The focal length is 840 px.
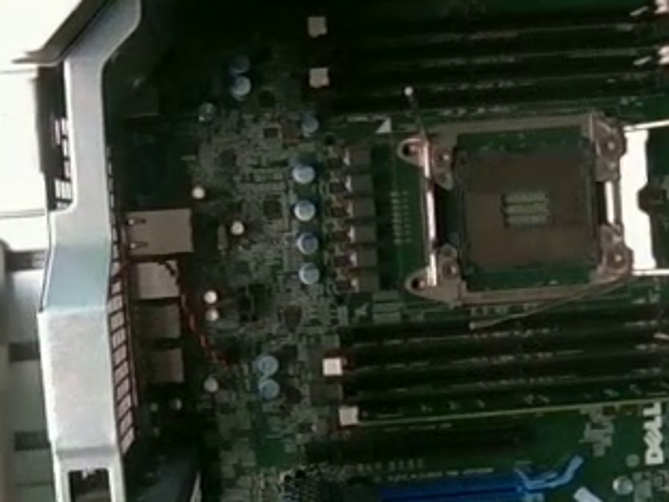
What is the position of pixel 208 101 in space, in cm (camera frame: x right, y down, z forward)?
(-5.2, -6.2, 34.7)

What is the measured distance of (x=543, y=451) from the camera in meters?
0.361

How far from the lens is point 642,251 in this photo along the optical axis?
34.9 centimetres

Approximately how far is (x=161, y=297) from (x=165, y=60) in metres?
0.099

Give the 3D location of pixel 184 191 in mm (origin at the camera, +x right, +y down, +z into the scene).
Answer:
(-62, -25, 346)

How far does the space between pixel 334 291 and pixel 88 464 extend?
6.59 inches

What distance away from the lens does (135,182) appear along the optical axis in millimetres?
339

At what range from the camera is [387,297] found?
354 mm

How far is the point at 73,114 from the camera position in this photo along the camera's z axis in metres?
0.212

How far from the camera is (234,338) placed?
0.349 meters

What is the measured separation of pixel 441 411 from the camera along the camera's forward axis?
35.2 centimetres

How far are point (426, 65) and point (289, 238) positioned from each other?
0.091m

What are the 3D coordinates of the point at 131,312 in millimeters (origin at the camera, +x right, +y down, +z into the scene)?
(-78, 24, 320)

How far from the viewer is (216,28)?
346 millimetres

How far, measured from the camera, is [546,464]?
361mm

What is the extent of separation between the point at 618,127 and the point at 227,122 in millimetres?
162

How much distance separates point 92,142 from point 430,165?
0.170 m

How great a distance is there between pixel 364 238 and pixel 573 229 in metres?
0.088
